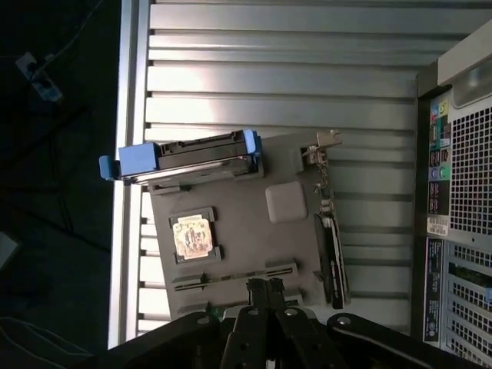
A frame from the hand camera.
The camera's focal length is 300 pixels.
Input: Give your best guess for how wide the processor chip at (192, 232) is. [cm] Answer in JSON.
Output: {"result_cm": 4.2}
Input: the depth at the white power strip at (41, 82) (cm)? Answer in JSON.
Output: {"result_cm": 120.2}
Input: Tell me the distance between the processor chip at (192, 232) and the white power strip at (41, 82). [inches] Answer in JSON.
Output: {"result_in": 48.5}
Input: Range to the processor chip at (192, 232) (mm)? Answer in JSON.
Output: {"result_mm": 352}
